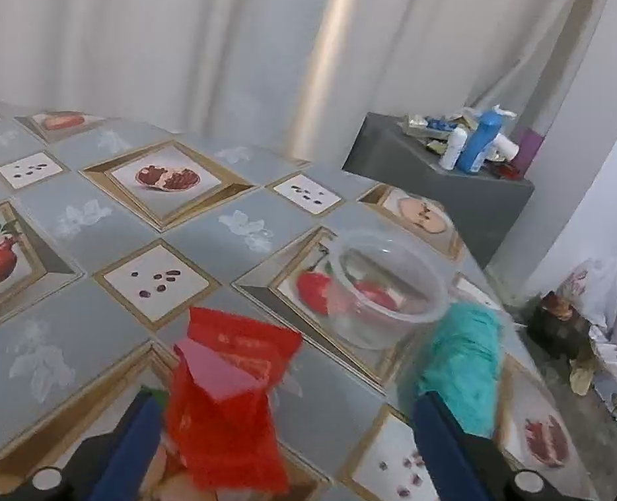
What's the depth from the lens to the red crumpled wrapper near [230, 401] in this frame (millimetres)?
about 188 millimetres

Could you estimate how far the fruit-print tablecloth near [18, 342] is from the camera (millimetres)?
about 193 millimetres

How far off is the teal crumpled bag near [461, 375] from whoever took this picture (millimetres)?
about 228 millimetres

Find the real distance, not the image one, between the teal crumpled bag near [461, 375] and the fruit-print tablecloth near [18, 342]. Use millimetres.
about 270 millimetres

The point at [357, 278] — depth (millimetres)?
about 343 millimetres

